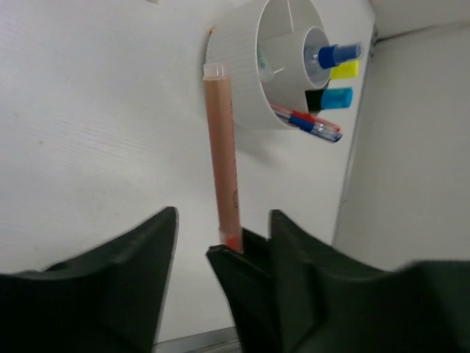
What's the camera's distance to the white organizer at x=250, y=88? roughly 0.287 m
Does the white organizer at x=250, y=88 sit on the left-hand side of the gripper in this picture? nope
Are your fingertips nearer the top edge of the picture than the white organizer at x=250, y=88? nope
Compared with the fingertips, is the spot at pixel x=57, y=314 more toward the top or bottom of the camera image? bottom
